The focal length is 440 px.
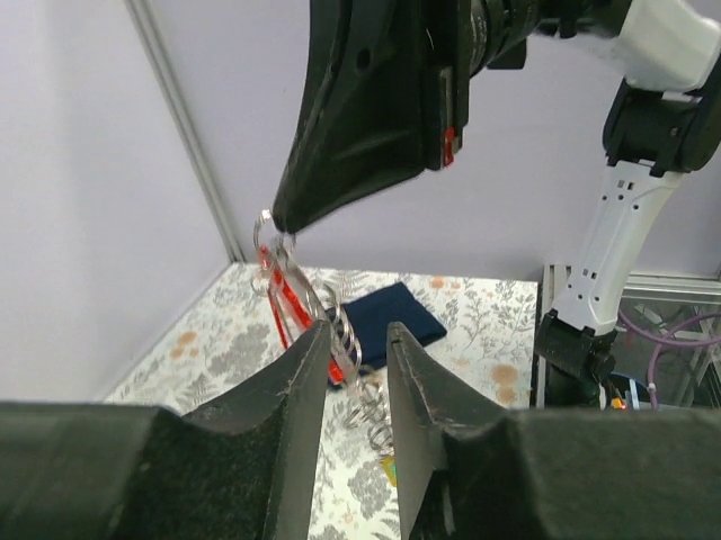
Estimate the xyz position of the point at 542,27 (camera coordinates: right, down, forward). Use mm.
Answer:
(121, -168, 293)

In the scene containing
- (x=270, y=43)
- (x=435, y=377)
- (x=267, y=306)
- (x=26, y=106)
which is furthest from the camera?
(x=267, y=306)

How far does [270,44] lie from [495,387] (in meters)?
0.703

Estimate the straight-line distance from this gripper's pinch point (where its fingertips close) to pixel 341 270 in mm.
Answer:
889

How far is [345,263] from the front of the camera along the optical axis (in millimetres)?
1024

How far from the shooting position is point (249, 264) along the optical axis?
106.7 centimetres

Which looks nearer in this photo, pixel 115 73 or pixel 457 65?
pixel 457 65

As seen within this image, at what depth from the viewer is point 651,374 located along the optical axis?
0.614m

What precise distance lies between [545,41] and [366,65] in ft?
1.962

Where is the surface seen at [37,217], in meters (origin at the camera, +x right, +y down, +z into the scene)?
(-0.511, -0.091, 0.679)

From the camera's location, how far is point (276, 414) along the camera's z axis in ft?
0.238

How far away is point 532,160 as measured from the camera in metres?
0.759

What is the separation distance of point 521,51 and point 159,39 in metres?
0.840

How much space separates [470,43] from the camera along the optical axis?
19.0 cm

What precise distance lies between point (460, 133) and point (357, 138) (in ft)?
0.173

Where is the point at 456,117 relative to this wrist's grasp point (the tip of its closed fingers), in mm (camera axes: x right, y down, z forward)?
(49, -94, 60)

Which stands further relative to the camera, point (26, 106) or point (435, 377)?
point (26, 106)

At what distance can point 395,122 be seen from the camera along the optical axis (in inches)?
8.33

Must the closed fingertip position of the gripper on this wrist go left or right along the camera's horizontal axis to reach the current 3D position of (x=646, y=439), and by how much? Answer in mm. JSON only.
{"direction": "right", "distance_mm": 26}

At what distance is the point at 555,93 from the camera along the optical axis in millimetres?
685

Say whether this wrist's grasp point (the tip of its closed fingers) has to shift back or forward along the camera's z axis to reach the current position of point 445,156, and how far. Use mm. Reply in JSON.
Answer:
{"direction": "forward", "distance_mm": 67}

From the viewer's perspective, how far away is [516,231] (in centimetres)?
84.7

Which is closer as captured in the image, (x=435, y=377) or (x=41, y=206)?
(x=435, y=377)

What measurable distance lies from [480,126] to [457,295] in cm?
30.9

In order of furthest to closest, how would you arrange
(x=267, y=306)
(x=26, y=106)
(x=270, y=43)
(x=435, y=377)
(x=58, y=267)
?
1. (x=267, y=306)
2. (x=270, y=43)
3. (x=58, y=267)
4. (x=26, y=106)
5. (x=435, y=377)

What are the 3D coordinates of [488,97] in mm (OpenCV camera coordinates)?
(207, -296, 720)

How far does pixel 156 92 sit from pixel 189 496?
1000mm
